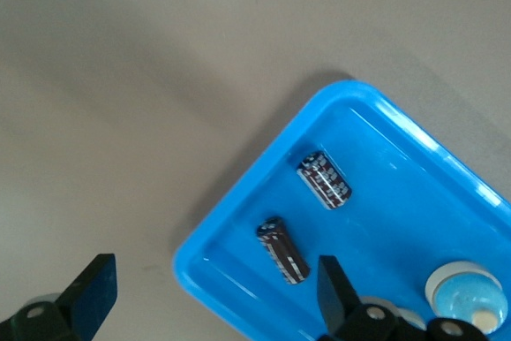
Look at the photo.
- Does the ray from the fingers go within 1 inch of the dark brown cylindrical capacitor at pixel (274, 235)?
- no
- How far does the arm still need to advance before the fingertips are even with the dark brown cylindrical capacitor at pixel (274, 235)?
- 0.151 meters
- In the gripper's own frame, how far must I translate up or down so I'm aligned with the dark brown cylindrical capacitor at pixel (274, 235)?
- down 0.036 meters
